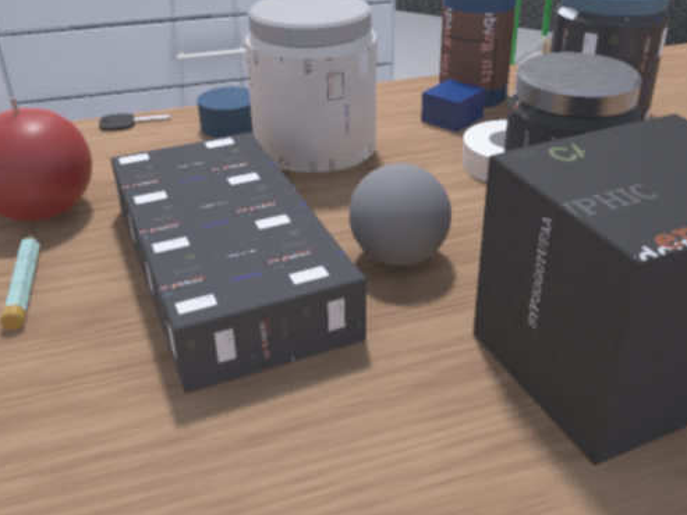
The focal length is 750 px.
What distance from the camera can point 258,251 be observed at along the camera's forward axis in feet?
1.207

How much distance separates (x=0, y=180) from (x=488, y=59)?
0.365m

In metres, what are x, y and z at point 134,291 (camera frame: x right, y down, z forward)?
(-0.112, 0.018, 0.406)

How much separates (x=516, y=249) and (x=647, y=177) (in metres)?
0.059

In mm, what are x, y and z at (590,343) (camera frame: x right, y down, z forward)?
(93, 32, 282)

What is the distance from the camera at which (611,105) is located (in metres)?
0.379

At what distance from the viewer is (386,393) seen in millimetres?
338

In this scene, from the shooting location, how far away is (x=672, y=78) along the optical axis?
2.162 feet

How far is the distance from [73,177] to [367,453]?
0.254 m

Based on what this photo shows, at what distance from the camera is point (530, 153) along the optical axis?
0.315 m

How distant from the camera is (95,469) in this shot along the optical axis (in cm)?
30.6

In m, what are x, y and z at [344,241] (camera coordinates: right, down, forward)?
(0.001, -0.010, 0.444)

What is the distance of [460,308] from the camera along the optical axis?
1.273 feet

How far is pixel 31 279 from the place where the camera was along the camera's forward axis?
0.408m

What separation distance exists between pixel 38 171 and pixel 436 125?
0.962 ft

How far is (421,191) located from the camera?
38.8 cm
